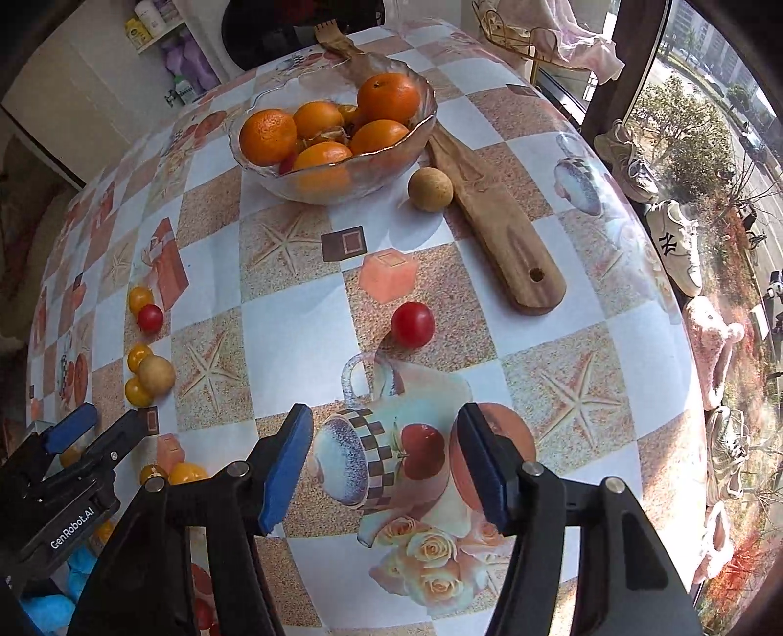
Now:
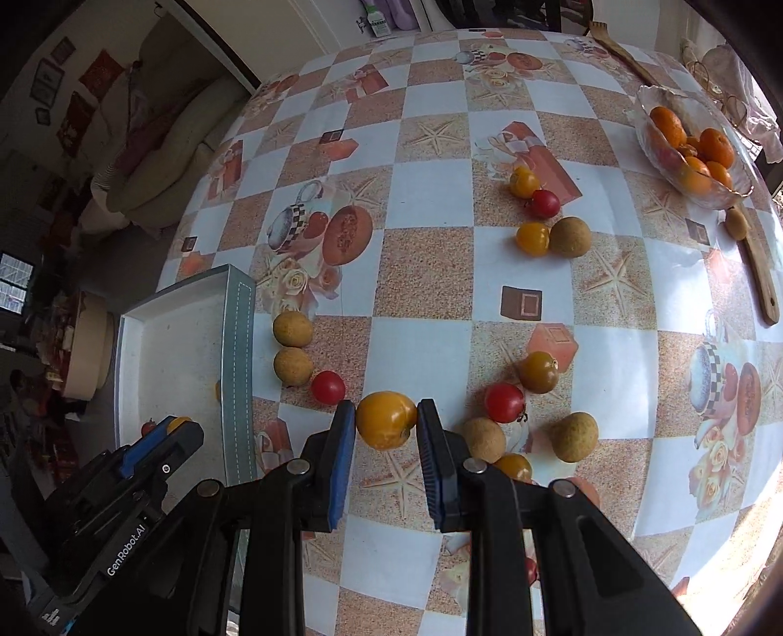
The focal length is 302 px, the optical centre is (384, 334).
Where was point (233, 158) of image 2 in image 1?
[42, 307]
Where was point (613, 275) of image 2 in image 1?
[206, 369]
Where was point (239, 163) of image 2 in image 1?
[45, 312]
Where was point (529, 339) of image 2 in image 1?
[155, 451]
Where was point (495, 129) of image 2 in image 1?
[148, 238]
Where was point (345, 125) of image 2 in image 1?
[84, 267]
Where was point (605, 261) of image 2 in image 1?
[198, 356]
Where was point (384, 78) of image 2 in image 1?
[113, 199]
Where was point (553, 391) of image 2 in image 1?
hidden
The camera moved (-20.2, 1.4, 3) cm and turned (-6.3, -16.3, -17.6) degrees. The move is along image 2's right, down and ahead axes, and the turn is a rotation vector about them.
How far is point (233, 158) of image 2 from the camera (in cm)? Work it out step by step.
Same point in image 1: (42, 307)
Lens distortion: too large to triangulate
Estimated depth ≈ 31.2 cm
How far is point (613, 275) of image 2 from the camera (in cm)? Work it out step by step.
Same point in image 1: (206, 369)
Lens distortion: too large to triangulate
Estimated depth ≈ 14.7 cm
